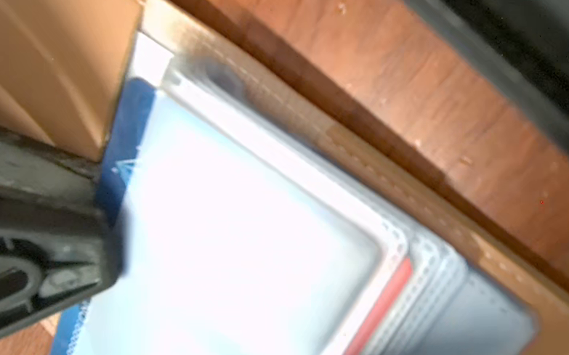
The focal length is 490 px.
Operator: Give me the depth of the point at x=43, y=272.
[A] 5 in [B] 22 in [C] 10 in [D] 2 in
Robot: A
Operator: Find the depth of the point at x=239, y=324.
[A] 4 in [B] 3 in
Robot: A
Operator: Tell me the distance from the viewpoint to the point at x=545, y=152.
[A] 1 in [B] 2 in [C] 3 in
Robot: C
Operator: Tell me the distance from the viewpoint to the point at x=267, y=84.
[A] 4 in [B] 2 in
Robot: A
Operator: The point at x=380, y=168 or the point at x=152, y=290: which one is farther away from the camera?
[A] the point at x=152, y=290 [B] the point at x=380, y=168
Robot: A
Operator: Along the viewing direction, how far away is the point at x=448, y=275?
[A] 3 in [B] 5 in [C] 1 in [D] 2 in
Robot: A
